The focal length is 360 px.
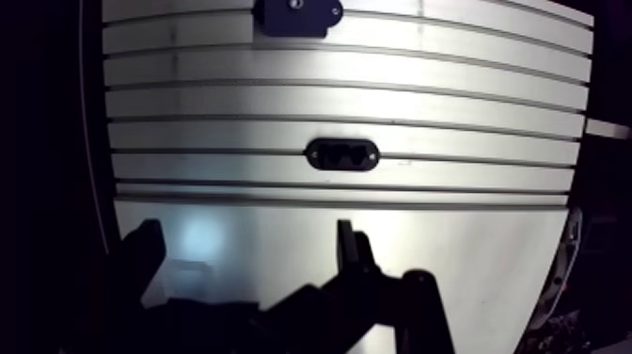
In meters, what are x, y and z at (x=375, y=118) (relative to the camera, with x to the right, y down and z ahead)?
(0.090, -0.097, 0.502)

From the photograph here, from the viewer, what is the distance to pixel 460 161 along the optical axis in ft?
1.712

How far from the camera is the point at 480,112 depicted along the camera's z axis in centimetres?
49.2

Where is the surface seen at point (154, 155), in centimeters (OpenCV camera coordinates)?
(-24.1, -4.7, 51.5)

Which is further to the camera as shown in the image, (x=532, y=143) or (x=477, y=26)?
(x=532, y=143)

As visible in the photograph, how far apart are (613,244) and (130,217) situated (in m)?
2.563

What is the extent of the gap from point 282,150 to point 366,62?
0.172m

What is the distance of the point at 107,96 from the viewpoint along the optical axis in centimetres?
48.0

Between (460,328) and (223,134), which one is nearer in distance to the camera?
(223,134)

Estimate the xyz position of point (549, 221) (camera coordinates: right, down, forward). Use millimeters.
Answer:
(427, 63, 545)

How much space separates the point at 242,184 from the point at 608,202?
7.080ft

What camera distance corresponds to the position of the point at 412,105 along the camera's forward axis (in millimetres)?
491

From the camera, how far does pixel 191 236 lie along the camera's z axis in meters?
0.551

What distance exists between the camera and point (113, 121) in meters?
0.497

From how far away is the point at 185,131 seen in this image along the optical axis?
19.79 inches

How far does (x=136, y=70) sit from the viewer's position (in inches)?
18.40

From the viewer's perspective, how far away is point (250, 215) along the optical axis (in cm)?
53.9

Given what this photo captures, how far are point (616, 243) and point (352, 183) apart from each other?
2288mm

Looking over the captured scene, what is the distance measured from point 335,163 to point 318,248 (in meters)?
0.145

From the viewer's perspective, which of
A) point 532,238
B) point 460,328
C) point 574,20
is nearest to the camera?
point 574,20

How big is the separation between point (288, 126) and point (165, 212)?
0.775 ft

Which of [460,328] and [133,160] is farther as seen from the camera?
[460,328]

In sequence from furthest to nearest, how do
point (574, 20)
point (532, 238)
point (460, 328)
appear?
point (460, 328)
point (532, 238)
point (574, 20)
